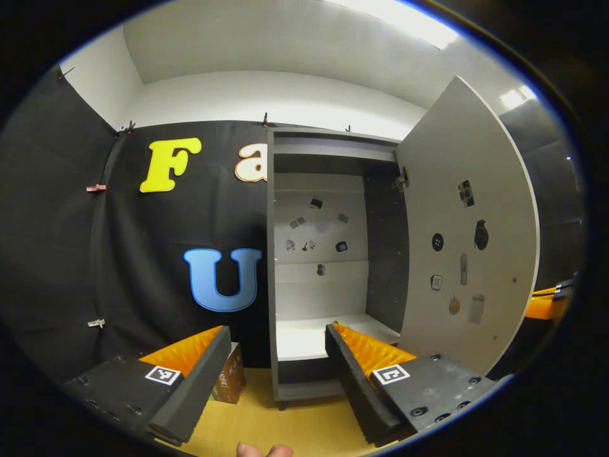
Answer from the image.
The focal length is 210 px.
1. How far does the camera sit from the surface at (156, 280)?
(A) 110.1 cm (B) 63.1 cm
(B)
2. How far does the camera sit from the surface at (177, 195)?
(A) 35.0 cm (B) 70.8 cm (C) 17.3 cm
(B)
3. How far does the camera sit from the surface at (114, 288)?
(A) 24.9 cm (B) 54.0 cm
(B)
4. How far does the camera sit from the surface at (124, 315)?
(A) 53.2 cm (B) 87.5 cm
(A)
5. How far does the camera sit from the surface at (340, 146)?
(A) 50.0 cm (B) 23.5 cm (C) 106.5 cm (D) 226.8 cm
(A)
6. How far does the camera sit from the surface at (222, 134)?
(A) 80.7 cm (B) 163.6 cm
(A)
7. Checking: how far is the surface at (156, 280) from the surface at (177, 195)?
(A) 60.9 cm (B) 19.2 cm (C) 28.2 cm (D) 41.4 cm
(D)
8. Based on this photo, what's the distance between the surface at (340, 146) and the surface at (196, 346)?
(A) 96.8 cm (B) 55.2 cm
(B)
